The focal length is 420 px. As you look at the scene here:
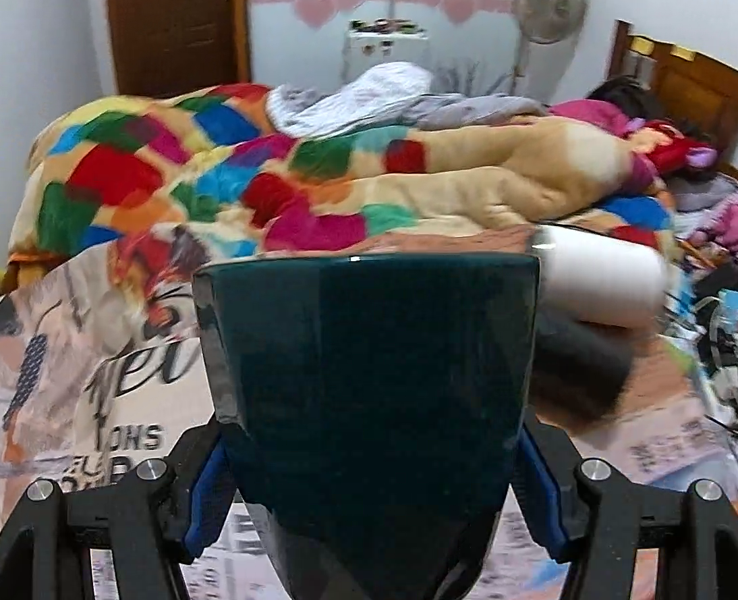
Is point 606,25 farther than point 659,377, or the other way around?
point 606,25

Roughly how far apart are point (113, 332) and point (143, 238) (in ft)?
0.435

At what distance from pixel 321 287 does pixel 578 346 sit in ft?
0.890

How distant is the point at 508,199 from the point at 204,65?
7.794 feet

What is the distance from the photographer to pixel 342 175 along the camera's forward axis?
74.2 cm

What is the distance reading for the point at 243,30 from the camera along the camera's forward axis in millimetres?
1609

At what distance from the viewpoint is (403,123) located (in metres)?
0.792

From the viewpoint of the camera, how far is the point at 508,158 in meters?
0.698

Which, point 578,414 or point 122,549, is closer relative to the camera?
point 122,549

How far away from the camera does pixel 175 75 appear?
2.172 m

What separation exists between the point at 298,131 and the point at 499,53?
1.684 m

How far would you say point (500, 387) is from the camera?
8.1 cm

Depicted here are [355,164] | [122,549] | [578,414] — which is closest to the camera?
[122,549]

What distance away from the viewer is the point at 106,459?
0.900 feet

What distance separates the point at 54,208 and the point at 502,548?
2.527 feet

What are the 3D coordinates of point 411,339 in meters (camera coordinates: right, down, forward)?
(0.008, 0.007, 0.075)

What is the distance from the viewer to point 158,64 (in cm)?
208.5

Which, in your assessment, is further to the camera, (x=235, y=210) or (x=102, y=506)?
(x=235, y=210)

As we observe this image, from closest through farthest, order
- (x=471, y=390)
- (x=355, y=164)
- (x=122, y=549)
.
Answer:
(x=122, y=549) → (x=471, y=390) → (x=355, y=164)

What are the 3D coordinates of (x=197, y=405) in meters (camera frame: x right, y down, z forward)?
(-0.141, 0.088, 0.314)

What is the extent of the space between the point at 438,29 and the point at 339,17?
1.708ft

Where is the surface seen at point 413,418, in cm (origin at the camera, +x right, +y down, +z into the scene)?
(0.9, 2.3, 7.8)

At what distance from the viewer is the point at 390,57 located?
1.579m
